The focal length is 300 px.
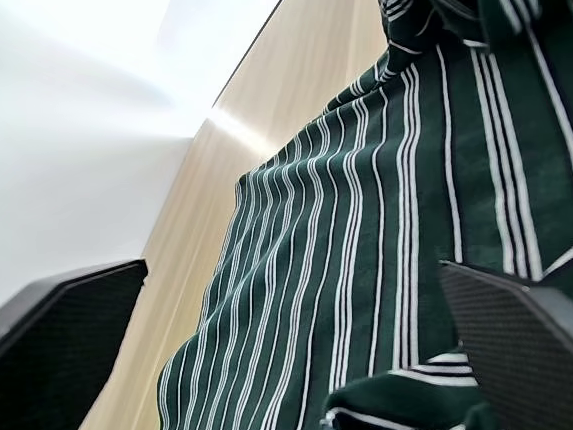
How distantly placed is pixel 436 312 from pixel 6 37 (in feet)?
3.118

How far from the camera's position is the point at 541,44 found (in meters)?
0.120

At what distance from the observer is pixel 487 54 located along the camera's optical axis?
0.460ft

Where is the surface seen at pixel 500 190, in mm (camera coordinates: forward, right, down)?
(107, 75, -8)

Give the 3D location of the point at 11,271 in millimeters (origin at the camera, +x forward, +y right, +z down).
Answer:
(579, -532, 110)

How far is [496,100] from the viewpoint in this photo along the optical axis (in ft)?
0.413

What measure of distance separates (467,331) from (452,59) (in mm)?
142

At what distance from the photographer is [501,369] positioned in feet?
0.197

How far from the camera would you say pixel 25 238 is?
607mm

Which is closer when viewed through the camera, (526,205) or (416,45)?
(526,205)

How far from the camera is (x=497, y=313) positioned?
0.204ft

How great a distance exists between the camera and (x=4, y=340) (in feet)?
0.155

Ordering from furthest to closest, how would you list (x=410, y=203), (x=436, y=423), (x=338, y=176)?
(x=338, y=176), (x=410, y=203), (x=436, y=423)

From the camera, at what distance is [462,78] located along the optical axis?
146mm

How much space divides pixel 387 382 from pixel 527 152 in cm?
9.1

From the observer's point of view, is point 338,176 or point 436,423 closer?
point 436,423

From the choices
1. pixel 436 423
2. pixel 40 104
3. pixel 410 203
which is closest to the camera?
pixel 436 423

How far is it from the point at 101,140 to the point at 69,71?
6.55 inches

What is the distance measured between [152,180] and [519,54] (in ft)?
2.591

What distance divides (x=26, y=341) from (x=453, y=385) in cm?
10.3

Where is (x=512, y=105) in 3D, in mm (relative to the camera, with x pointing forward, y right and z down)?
(119, 87, -42)

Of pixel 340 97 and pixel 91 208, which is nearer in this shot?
pixel 340 97

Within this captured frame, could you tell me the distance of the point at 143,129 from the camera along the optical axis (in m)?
0.796
